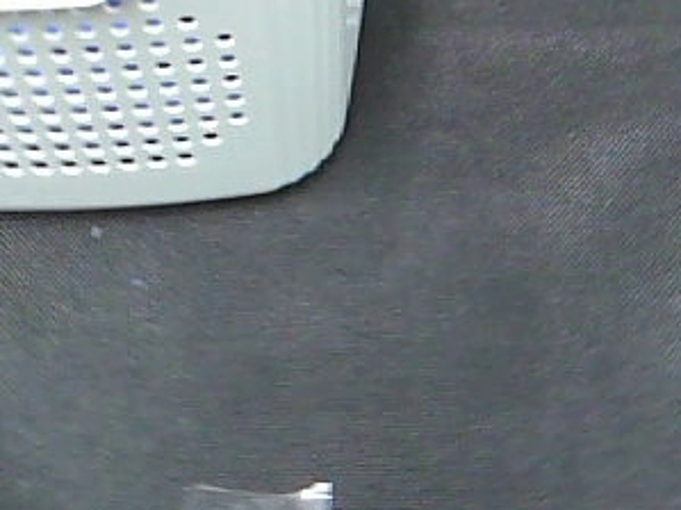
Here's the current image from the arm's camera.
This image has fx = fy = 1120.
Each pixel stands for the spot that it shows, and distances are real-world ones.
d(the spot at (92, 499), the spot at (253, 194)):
12.1 cm
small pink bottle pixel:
no small pink bottle in view
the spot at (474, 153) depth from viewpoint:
43.6 cm
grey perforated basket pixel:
(190, 3)
